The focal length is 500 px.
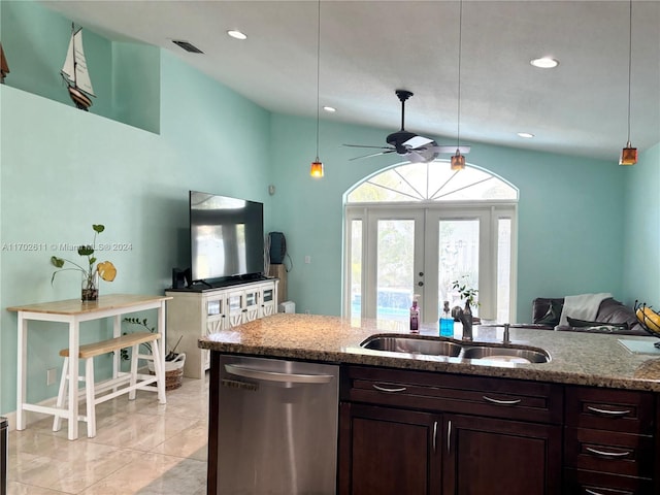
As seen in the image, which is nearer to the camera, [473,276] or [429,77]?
[429,77]

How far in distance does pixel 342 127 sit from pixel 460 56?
3875 millimetres

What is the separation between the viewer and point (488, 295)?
6789mm

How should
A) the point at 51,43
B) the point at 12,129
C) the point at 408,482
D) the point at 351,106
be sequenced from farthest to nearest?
the point at 351,106 → the point at 51,43 → the point at 12,129 → the point at 408,482

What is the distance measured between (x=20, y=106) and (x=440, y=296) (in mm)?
5338

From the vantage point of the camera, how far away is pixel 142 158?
4918mm

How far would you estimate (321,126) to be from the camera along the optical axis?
734 cm

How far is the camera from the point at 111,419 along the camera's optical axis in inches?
155

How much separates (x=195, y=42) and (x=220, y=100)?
1541 millimetres

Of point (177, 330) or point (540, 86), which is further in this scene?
point (177, 330)

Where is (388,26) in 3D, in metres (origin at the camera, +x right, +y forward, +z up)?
(0.38, 3.25, 1.44)

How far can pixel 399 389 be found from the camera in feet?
7.19

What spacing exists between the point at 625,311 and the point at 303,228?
427cm

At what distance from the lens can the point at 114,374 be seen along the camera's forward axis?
4457mm

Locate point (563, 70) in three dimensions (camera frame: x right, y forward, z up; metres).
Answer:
(1.55, 3.33, 1.17)

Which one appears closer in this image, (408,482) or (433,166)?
(408,482)

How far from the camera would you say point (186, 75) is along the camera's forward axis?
548 cm

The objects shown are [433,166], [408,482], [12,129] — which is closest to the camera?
[408,482]

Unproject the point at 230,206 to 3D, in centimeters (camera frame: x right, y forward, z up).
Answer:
(-117, 588, 48)

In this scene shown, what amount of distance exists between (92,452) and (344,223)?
478cm

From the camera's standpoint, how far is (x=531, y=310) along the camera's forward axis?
6.57 m

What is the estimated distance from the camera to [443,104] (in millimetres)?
5000

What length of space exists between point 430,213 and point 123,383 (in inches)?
176
